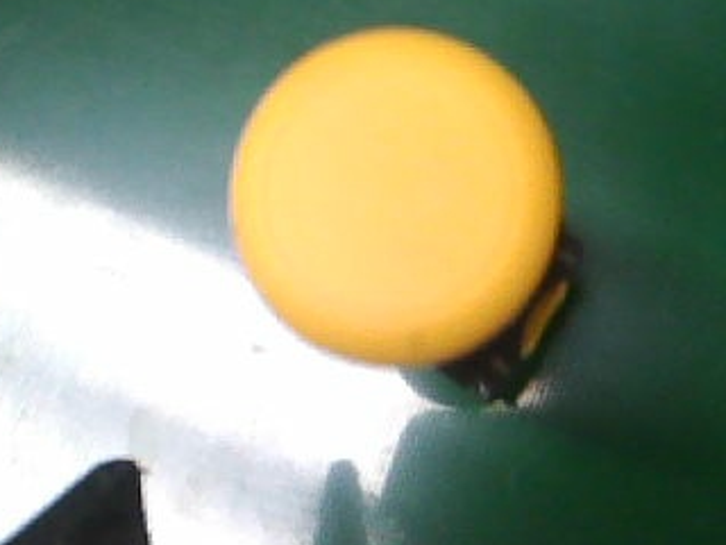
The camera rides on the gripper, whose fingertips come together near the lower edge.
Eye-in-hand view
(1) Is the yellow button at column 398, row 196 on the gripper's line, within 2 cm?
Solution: Nope
